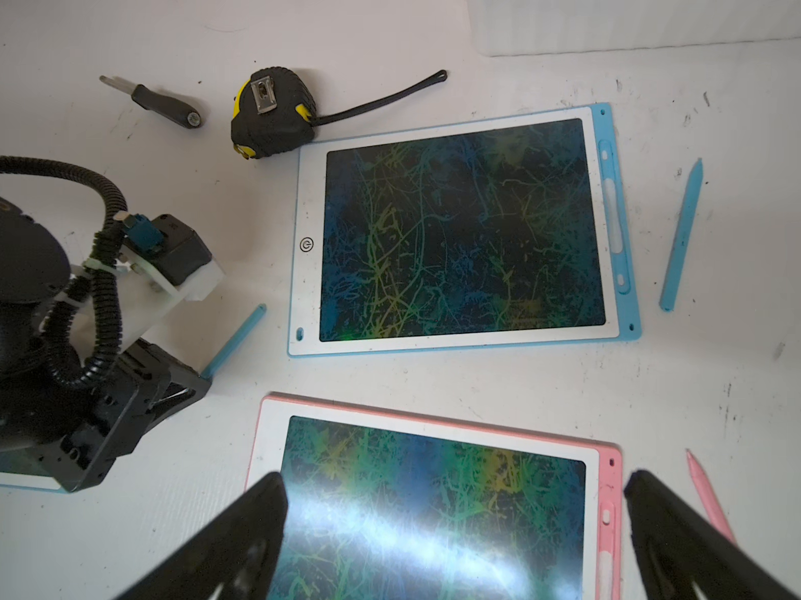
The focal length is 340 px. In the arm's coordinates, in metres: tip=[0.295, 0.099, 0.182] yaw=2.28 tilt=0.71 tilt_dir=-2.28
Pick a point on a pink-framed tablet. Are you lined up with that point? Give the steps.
Pink-framed tablet: at (439, 512)
Where the gripper would land if lowered straight down: (477, 431)
Offset right in the picture ≈ -0.029 m
Offset up in the picture ≈ -0.053 m
Picture right, in the arm's axes = (cos(yaw), sin(yaw)) = (cos(2.28), sin(2.28)) = (-0.651, 0.759)
Picture up, in the arm's axes = (-sin(yaw), cos(yaw)) = (-0.759, -0.651)
Move = offset right · picture right + offset up · picture up = -0.029 · (-0.651, 0.759) + (-0.053) · (-0.759, -0.651) = (0.059, 0.012) m
Target = tip + move = (0.295, 0.099) + (0.059, 0.012) = (0.354, 0.111) m
Length of the move = √(0.059² + 0.012²) = 0.060 m
Lined up (within 0.02 m)? 0.060 ≥ 0.02, so no
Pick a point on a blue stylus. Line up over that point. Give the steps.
Blue stylus: at (670, 287)
Where the gripper would land if lowered straight down: (477, 431)
Offset right in the picture ≈ 0.145 m
Offset up in the picture ≈ 0.098 m
Picture right, in the arm's axes = (cos(yaw), sin(yaw)) = (cos(2.28), sin(2.28)) = (-0.651, 0.759)
Picture up, in the arm's axes = (-sin(yaw), cos(yaw)) = (-0.759, -0.651)
Move = offset right · picture right + offset up · picture up = 0.145 · (-0.651, 0.759) + 0.098 · (-0.759, -0.651) = (-0.169, 0.046) m
Target = tip + move = (0.295, 0.099) + (-0.169, 0.046) = (0.126, 0.145) m
Length of the move = √((-0.169)² + 0.046²) = 0.175 m
Lined up to begin with (within 0.02 m)? 0.175 ≥ 0.02, so no
